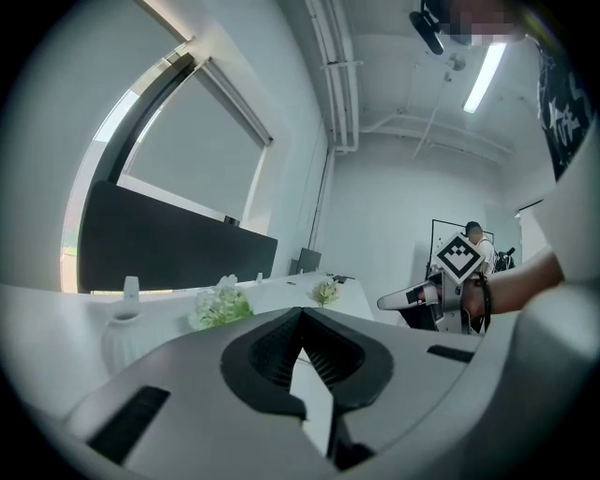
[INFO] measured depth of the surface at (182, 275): 0.3 m
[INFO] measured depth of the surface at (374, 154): 2.1 m
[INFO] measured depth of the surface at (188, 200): 0.5 m
